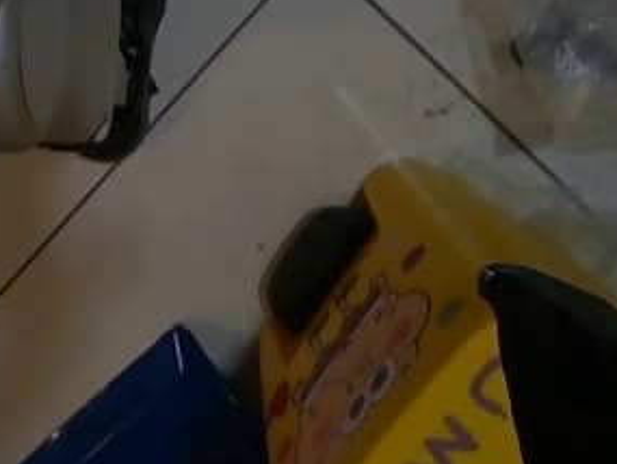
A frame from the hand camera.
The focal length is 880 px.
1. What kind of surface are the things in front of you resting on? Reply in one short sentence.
They are on a pale tiled surface with dark lines between the tiles.
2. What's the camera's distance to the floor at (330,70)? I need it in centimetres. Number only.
60.8
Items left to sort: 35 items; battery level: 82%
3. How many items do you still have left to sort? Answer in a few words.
35 items
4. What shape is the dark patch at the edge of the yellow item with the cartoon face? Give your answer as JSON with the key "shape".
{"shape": "rounded oblong"}
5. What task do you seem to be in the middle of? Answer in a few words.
Reaching toward the cartoon-printed item
